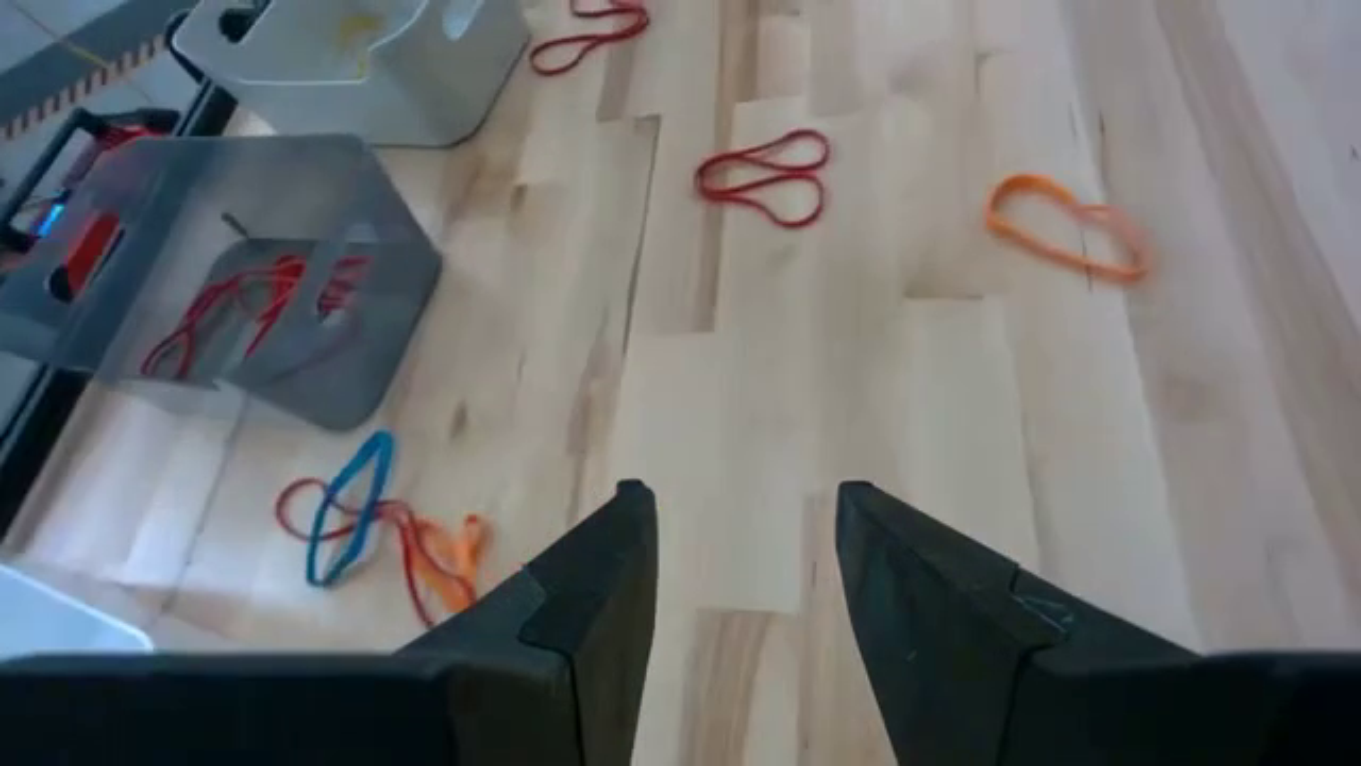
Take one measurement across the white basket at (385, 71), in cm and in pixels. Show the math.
Actual span ≈ 19.6 cm
Opposite edges: (205, 73), (509, 73)
Span in pixels = 509 − 205 = 304 px
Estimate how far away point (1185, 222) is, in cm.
29.8
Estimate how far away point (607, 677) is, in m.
0.07
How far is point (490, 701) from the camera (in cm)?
4.1
